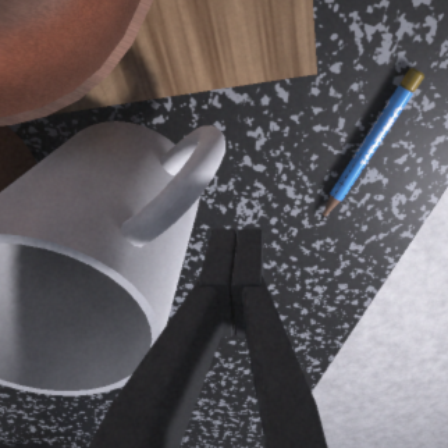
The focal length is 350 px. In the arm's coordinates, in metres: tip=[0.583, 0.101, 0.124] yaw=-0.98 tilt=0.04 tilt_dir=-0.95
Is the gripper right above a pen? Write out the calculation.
Pen: at (374, 137)
Going straight down, the gripper lands at: (244, 154)
Offset right in the image ≈ 0.067 m
Offset up in the image ≈ 0.012 m
Image right, in the arm's axes = (cos(yaw), sin(yaw)) = (cos(-0.98), sin(-0.98)) = (0.557, -0.830)
Image up, in the arm's axes = (-sin(yaw), cos(yaw)) = (0.830, 0.557)
Move = offset right * image right + offset up * image up = 0.067 * (0.557, -0.830) + 0.012 * (0.830, 0.557) = (0.047, -0.049) m
Goal = tip + move = (0.583, 0.101) + (0.047, -0.049) = (0.630, 0.052) m
Length of the move = sqrt(0.047^2 + (-0.049)^2) = 0.068 m
Lined up (within 0.02 m)? 0.068 >= 0.02, so no
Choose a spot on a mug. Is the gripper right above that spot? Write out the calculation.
Mug: at (60, 298)
Going straight down, the gripper lands at: (244, 154)
Offset right in the image ≈ -0.085 m
Offset up in the image ≈ -0.046 m
Image right, in the arm's axes = (cos(yaw), sin(yaw)) = (cos(-0.98), sin(-0.98)) = (0.557, -0.830)
Image up, in the arm's axes = (-sin(yaw), cos(yaw)) = (0.830, 0.557)
Move = offset right * image right + offset up * image up = -0.085 * (0.557, -0.830) + (-0.046) * (0.830, 0.557) = (-0.086, 0.045) m
Goal = tip + move = (0.583, 0.101) + (-0.086, 0.045) = (0.497, 0.146) m
Length of the move = sqrt((-0.086)^2 + 0.045^2) = 0.097 m
Lined up (within 0.02 m)? 0.097 >= 0.02, so no
